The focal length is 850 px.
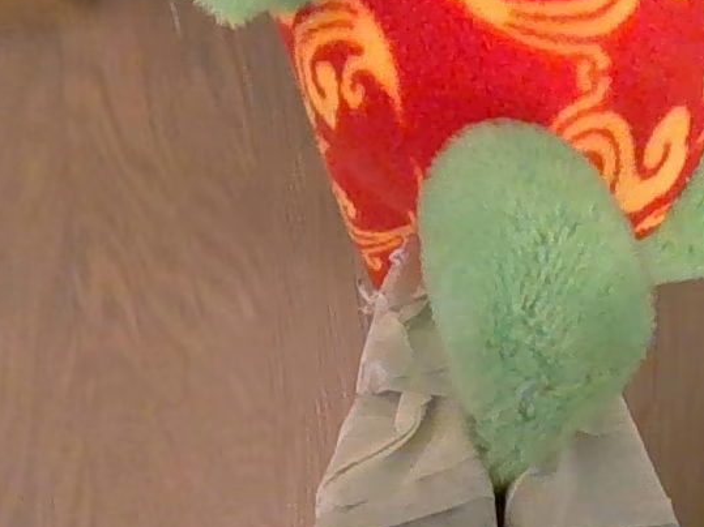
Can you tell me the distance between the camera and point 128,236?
589 millimetres

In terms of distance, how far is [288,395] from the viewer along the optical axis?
1.909 feet

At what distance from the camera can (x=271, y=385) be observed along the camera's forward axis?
0.58 metres

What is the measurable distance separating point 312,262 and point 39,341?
7.80 inches

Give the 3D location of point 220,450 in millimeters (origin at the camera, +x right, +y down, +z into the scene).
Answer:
(-90, 129, 587)

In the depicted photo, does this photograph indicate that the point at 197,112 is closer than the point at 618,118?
No

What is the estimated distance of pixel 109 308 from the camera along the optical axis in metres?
0.59

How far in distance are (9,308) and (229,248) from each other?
16.0cm

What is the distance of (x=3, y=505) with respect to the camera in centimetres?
60.3

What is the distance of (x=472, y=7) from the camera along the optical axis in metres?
0.12

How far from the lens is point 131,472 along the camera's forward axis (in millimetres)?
593

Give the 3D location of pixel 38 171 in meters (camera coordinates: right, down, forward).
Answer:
(-0.213, -0.063, 0.594)

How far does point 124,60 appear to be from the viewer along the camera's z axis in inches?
23.08

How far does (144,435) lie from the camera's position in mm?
591

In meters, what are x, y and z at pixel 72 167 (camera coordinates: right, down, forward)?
(-0.190, -0.065, 0.591)

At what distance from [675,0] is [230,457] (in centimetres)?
51.0

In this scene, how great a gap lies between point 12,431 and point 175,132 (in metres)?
0.24

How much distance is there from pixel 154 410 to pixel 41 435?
0.08 meters

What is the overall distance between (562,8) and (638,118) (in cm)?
2.1

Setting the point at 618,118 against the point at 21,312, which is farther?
the point at 21,312
